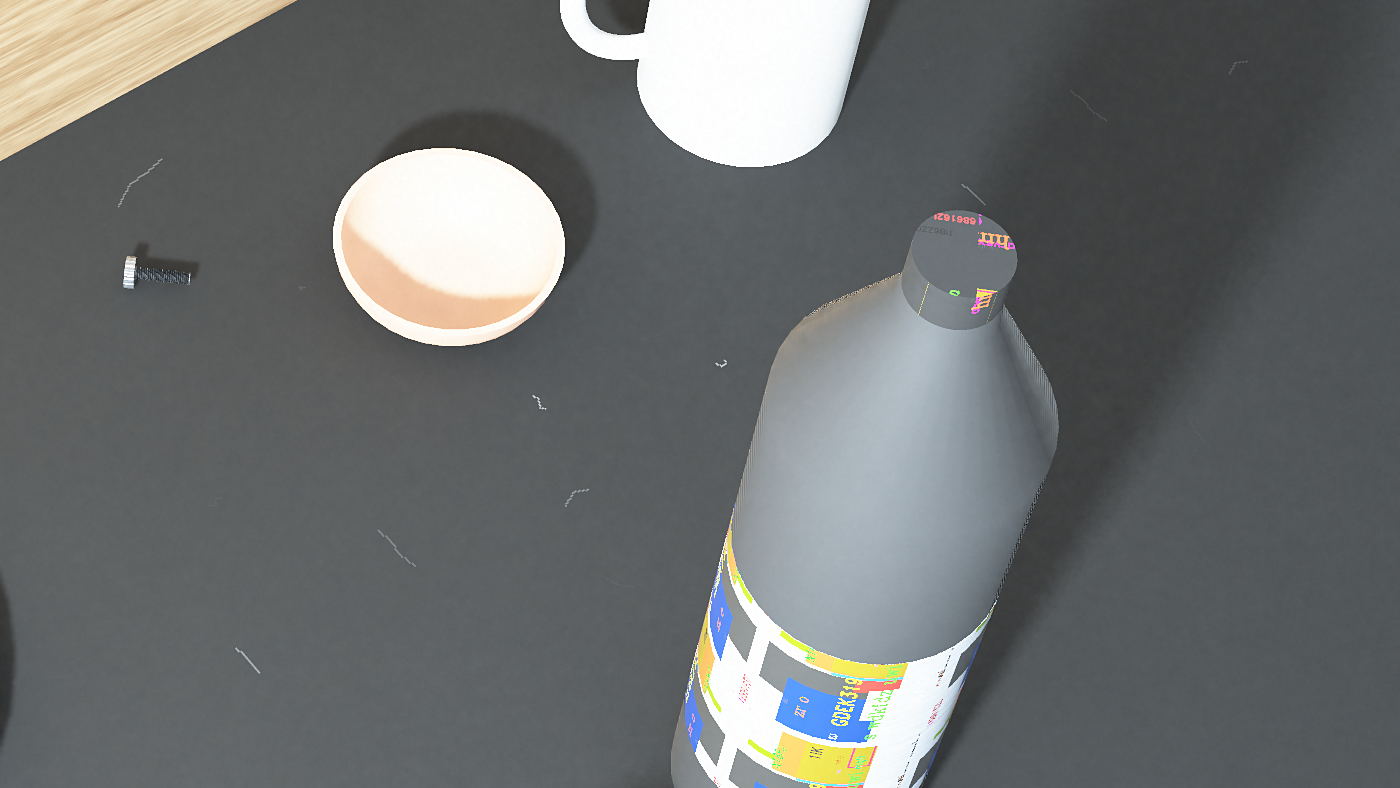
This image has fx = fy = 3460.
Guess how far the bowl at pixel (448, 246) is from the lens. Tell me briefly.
Somewhere near 132 cm.
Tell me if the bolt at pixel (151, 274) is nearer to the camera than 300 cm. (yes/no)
Yes.
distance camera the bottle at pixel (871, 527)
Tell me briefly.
Somewhere near 101 cm.
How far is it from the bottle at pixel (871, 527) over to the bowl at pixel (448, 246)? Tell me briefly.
Close to 36 cm.
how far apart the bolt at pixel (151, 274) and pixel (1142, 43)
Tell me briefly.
~42 cm
